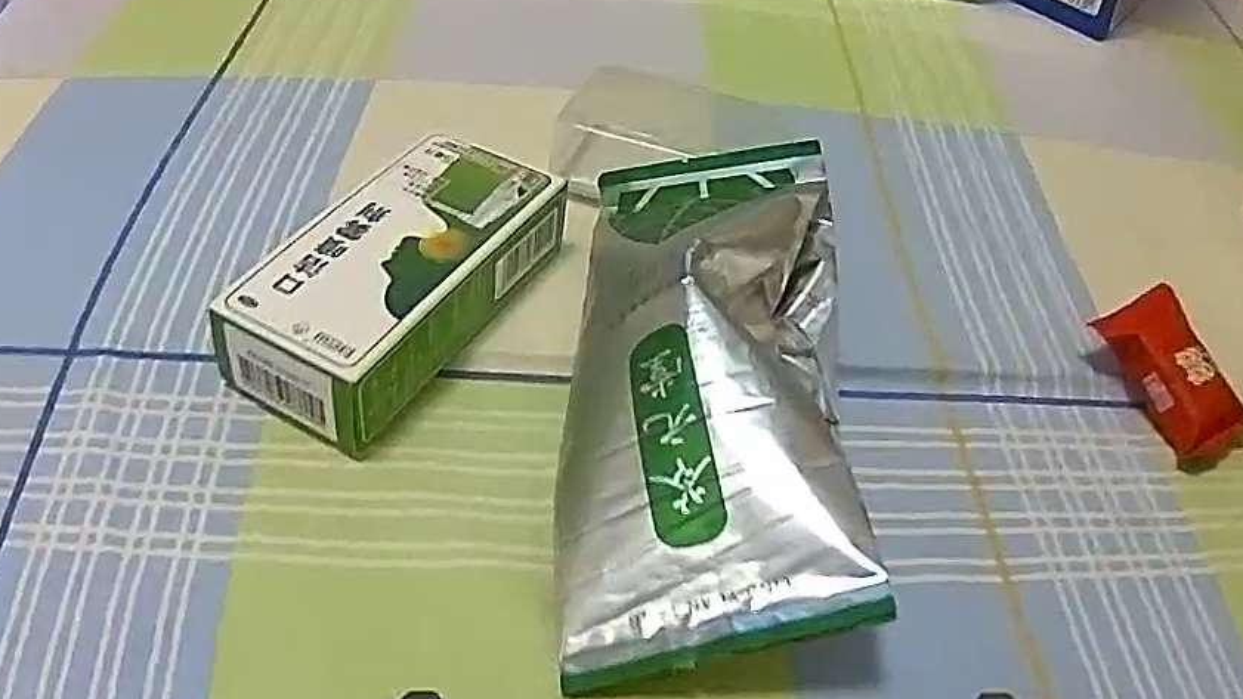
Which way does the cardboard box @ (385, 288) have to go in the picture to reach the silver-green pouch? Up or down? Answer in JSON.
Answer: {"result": "down"}
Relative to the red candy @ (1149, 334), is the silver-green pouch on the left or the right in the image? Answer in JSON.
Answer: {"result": "left"}
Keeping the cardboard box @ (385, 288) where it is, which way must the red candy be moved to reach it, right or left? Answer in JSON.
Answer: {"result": "left"}
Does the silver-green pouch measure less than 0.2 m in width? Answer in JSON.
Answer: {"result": true}
